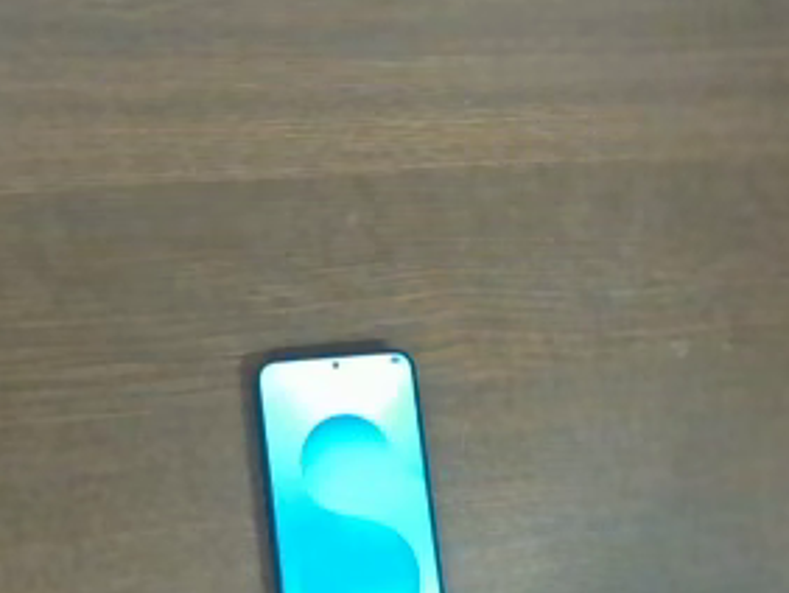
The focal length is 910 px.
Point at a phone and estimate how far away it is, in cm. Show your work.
Location: (351, 493)
Opposite edges: (274, 540), (435, 521)
Span in the image = √((435 − 274)² + (540 − 521)²) = 162 px
Real span ≈ 7.5 cm
Distance from the camera = focal length × real span ÷ span in the image = 910 × 7.5 ÷ 162 = 42.1 cm
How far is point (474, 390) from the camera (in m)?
0.440
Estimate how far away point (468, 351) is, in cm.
44.2
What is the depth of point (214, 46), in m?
0.436
